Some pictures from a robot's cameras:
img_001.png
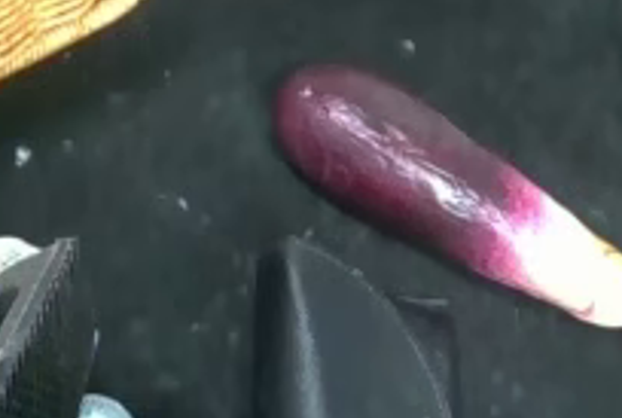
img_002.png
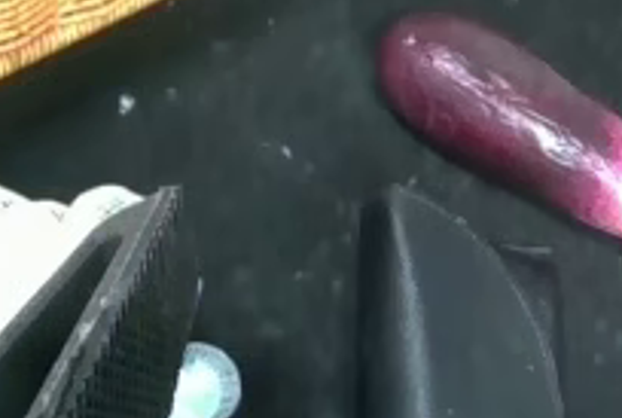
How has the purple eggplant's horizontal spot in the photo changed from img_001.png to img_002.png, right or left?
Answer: right
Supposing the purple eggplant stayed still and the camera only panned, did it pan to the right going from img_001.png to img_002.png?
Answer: no
